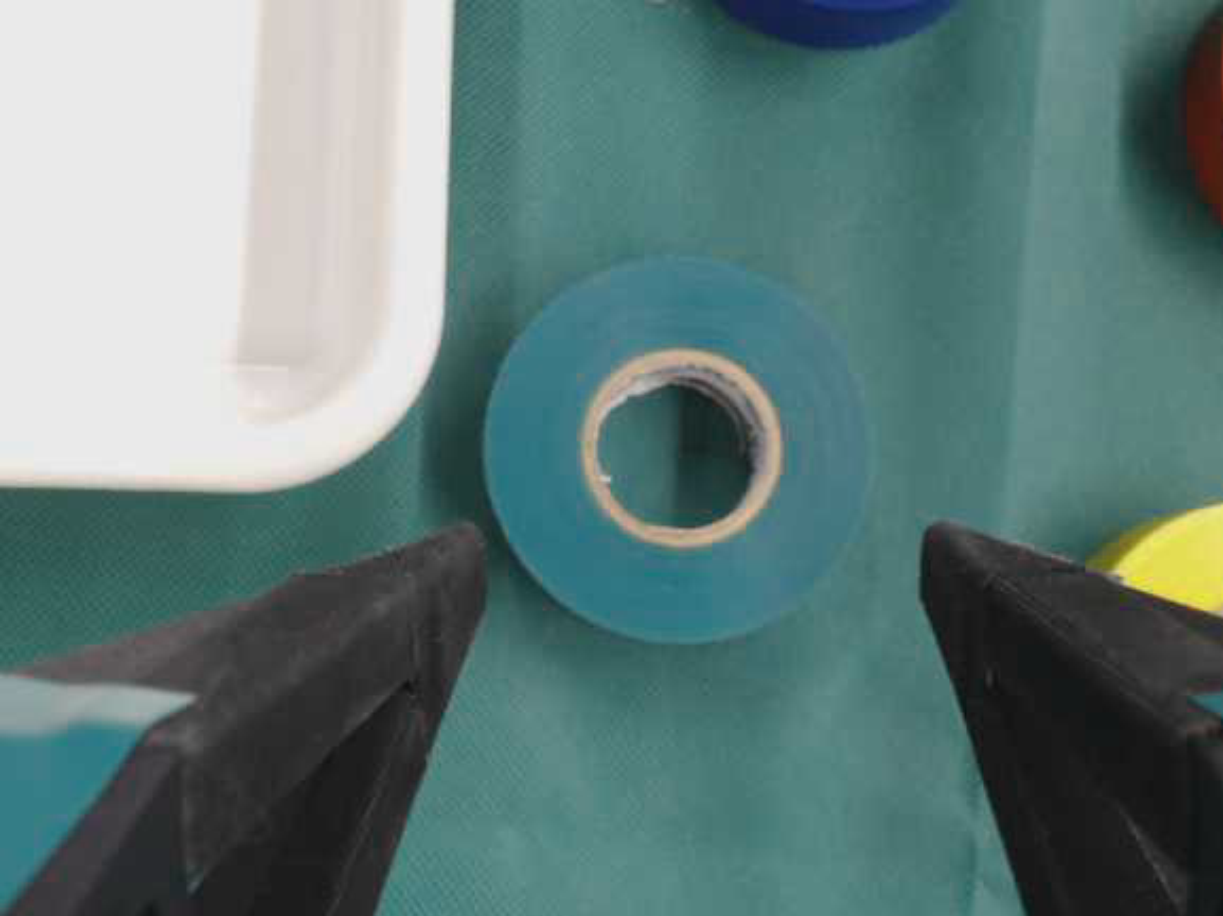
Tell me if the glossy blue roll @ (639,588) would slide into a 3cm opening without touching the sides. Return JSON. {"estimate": false}
